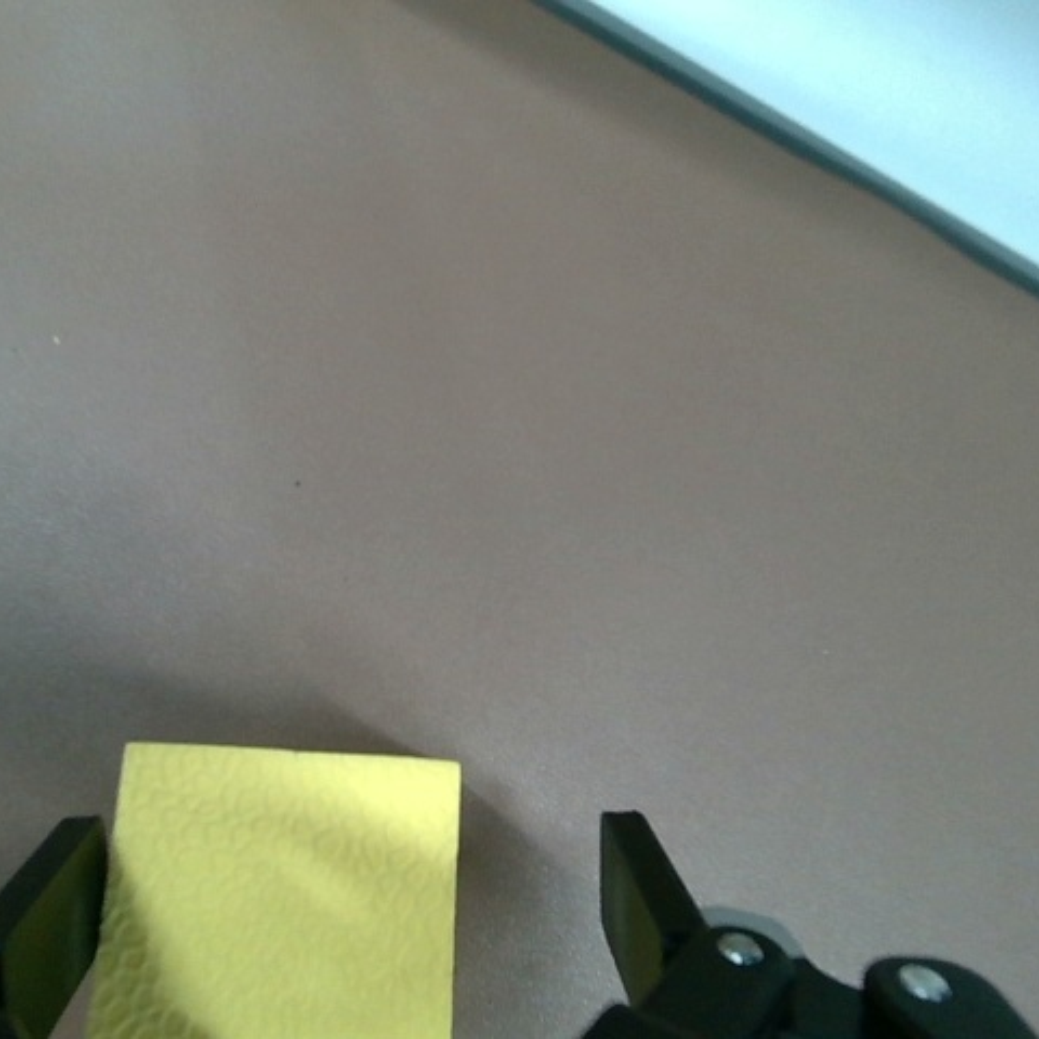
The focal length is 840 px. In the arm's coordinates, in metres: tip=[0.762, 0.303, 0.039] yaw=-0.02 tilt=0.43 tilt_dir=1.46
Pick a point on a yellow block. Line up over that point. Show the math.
Yellow block: pixel (280, 908)
Spot straight below the gripper: (356, 827)
Offset right in the image ≈ -0.012 m
Offset up in the image ≈ -0.011 m
Image right, in the arm's axes = (cos(yaw), sin(yaw)) = (cos(-0.02), sin(-0.02)) = (1.000, -0.020)
Image up, in the arm's axes = (-sin(yaw), cos(yaw)) = (0.020, 1.000)
Move = offset right · image right + offset up · image up = -0.012 · (1.000, -0.020) + (-0.011) · (0.020, 1.000) = (-0.012, -0.011) m
Target = tip + move = (0.762, 0.303) + (-0.012, -0.011) = (0.750, 0.292) m
Length of the move = √((-0.012)² + (-0.011)²) = 0.016 m
Already lined up (within 0.02 m)? 0.016 < 0.02, so yes
